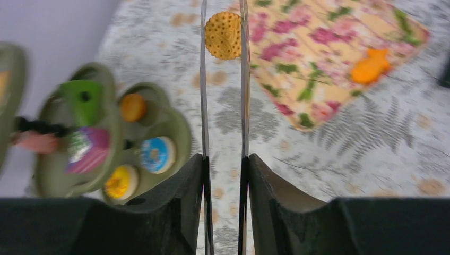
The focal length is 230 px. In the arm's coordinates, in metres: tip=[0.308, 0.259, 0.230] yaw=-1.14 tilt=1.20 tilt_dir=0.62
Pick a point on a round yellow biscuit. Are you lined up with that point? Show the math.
Round yellow biscuit: at (222, 27)
Where the gripper would land if lowered vertically: (293, 180)
Error right in the picture ≈ -0.003 m
Error up in the picture ≈ 0.101 m
Picture right, in the arm's axes = (cos(yaw), sin(yaw)) = (cos(-1.14), sin(-1.14)) = (0.418, -0.909)
Picture up, in the arm's axes = (-sin(yaw), cos(yaw)) = (0.909, 0.418)
Move = error right × picture right + error up × picture up = -0.003 × (0.418, -0.909) + 0.101 × (0.909, 0.418) = (0.091, 0.045) m
Goal = tip + move = (0.308, 0.259) + (0.091, 0.045) = (0.399, 0.304) m
Distance to move = √(0.091² + 0.045²) = 0.102 m
Lined up (within 0.02 m)? 0.102 ≥ 0.02, so no
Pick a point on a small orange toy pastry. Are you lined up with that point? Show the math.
Small orange toy pastry: at (372, 66)
Where the gripper would land if lowered vertically: (293, 180)
Error right in the picture ≈ 0.124 m
Error up in the picture ≈ 0.148 m
Picture right, in the arm's axes = (cos(yaw), sin(yaw)) = (cos(-1.14), sin(-1.14)) = (0.418, -0.909)
Picture up, in the arm's axes = (-sin(yaw), cos(yaw)) = (0.909, 0.418)
Move = error right × picture right + error up × picture up = 0.124 × (0.418, -0.909) + 0.148 × (0.909, 0.418) = (0.186, -0.051) m
Goal = tip + move = (0.308, 0.259) + (0.186, -0.051) = (0.494, 0.208) m
Distance to move = √(0.186² + (-0.051)²) = 0.193 m
Lined up (within 0.02 m)? 0.193 ≥ 0.02, so no
